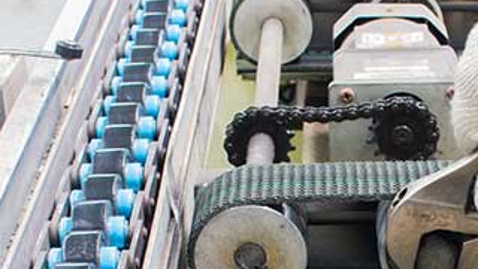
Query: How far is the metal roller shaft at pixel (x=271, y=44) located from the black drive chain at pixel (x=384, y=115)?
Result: Looks like 18.0 centimetres.
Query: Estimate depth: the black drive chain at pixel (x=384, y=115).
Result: The black drive chain at pixel (x=384, y=115) sits about 123.2 centimetres away.
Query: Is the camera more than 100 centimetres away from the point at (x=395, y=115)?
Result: yes
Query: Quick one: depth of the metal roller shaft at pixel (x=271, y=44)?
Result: I'd say 137.1 centimetres.
